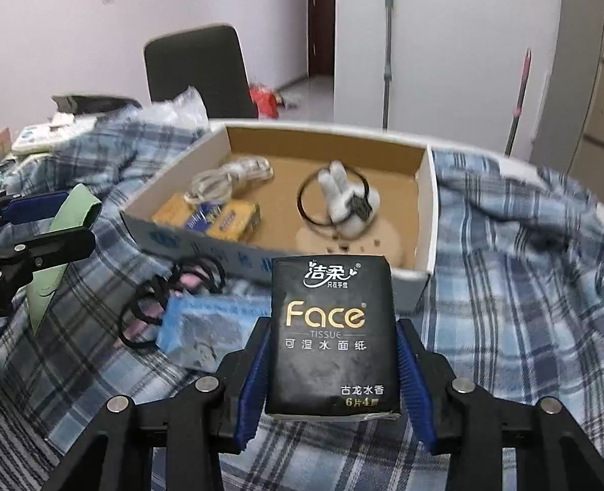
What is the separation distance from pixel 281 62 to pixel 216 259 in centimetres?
362.2

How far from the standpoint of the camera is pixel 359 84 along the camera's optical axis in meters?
1.25

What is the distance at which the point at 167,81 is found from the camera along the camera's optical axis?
921mm

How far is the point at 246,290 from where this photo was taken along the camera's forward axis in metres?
0.22

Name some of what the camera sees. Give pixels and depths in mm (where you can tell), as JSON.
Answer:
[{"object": "plaid cloth", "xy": [534, 272], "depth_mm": 209}, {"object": "cardboard box", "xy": [426, 217]}]

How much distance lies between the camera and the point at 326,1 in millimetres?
3018

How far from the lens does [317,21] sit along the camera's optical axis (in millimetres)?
3252

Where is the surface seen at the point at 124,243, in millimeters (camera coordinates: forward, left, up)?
(266, 173, 1)

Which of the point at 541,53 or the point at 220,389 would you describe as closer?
the point at 220,389

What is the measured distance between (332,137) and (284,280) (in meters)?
0.24

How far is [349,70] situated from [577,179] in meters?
1.03

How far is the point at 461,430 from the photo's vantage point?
0.192 ft

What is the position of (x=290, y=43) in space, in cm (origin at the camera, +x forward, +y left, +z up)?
(314.9, 19.2, 241.6)

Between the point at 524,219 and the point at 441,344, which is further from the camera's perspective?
the point at 524,219

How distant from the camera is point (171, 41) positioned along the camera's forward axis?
0.83 m

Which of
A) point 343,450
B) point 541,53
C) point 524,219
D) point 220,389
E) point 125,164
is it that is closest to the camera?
point 220,389

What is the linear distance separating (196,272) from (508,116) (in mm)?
1387

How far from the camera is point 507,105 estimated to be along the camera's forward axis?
1.01m
